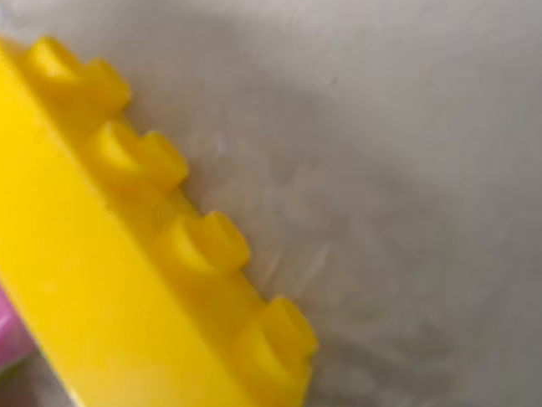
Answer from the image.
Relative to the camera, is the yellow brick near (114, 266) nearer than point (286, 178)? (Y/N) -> Y
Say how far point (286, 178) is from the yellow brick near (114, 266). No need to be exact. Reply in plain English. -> 4 cm
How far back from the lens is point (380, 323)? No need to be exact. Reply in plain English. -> It's 10 cm away.
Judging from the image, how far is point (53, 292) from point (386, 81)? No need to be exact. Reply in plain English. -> About 6 cm apart.
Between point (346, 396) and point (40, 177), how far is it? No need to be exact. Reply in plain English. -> Straight line: 6 cm.
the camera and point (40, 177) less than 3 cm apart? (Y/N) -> N
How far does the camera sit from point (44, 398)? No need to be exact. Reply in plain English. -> 11 cm, roughly.
